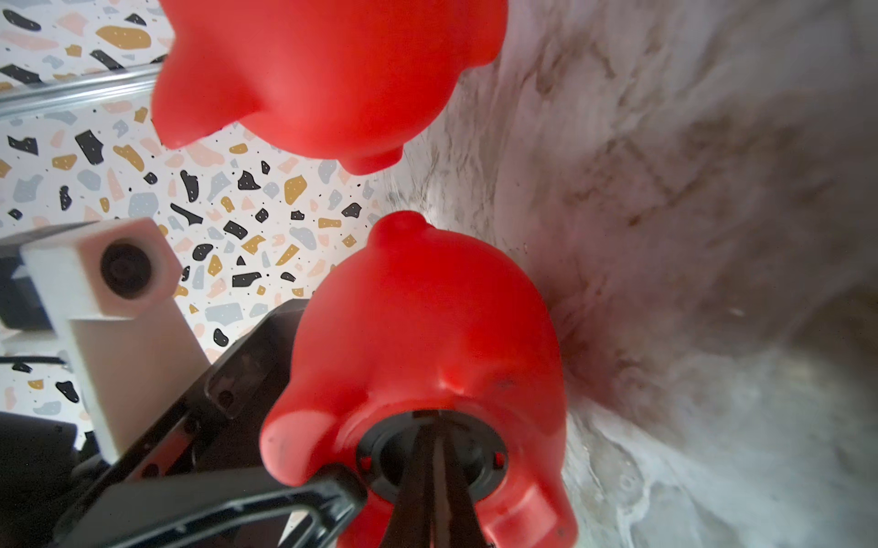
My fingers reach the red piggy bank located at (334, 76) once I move 28 millimeters to the left, 95 millimeters up and 34 millimeters forward.
